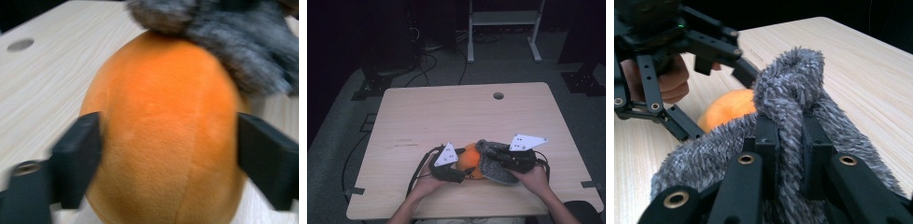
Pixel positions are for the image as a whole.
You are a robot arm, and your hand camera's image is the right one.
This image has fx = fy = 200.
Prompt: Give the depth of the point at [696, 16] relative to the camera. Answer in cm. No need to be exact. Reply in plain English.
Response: I'd estimate 19 cm.

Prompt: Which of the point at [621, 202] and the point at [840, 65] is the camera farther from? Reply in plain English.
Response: It's the point at [840, 65].

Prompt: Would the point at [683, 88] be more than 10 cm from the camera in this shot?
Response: yes

